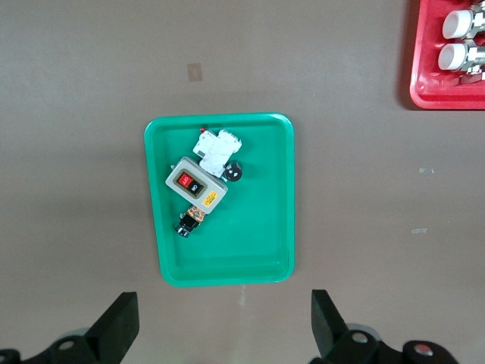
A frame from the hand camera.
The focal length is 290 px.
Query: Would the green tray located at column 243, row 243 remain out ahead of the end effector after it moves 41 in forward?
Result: No
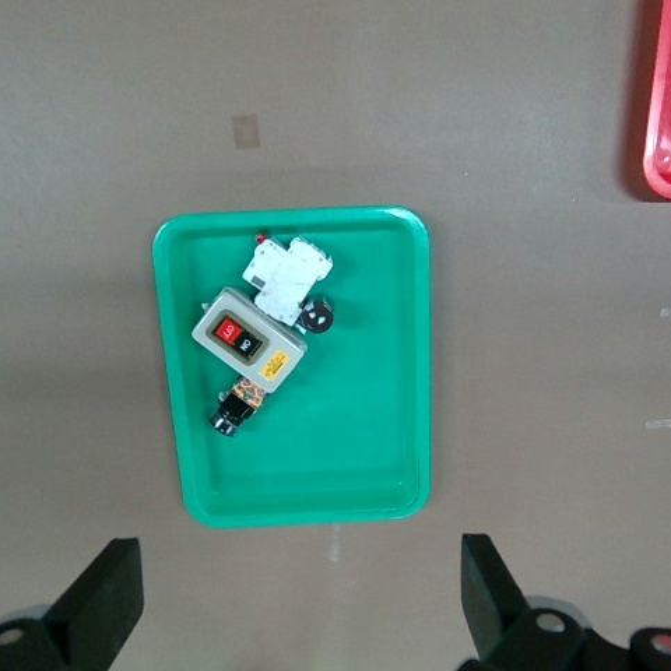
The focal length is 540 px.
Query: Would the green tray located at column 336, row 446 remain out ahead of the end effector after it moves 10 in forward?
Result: Yes
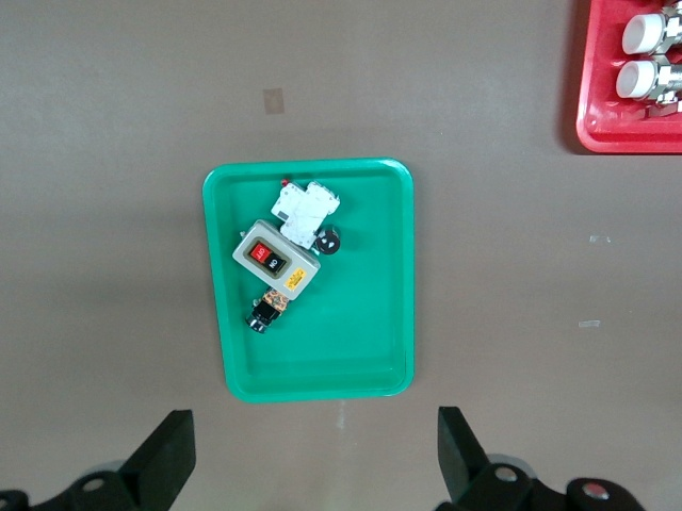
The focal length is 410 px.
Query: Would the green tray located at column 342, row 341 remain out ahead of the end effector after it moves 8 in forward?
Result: Yes
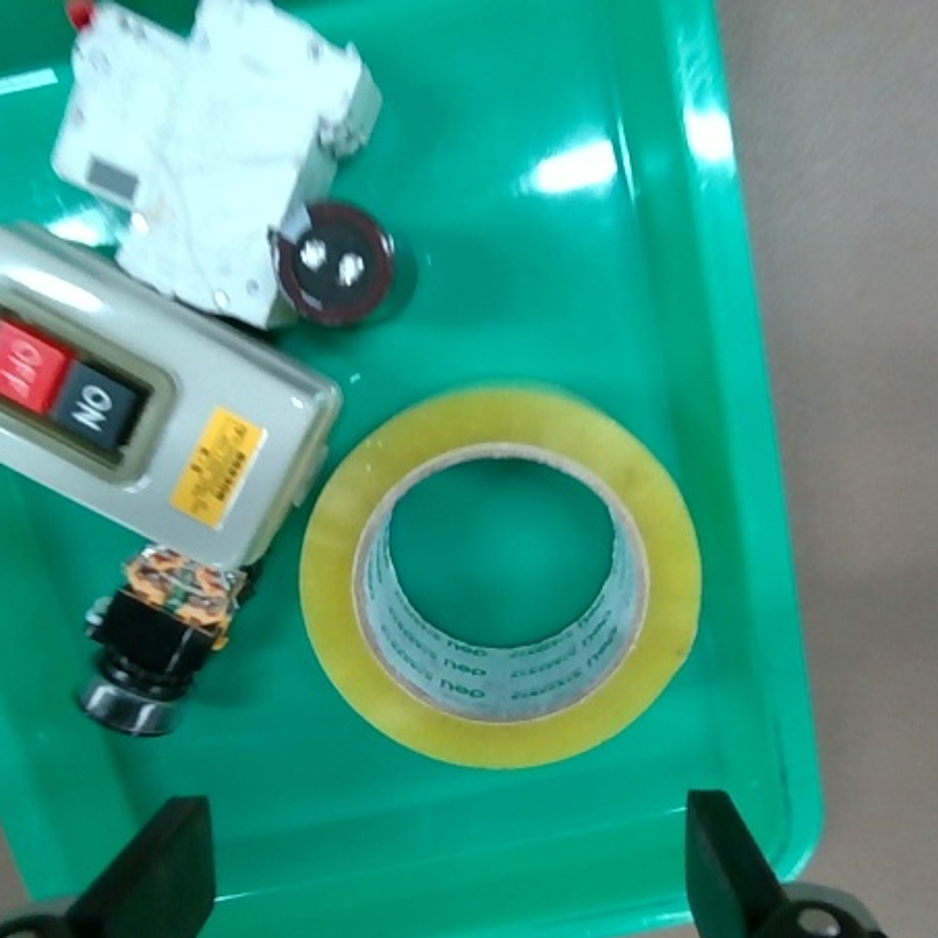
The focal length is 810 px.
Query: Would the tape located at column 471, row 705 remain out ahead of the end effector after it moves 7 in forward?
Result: No
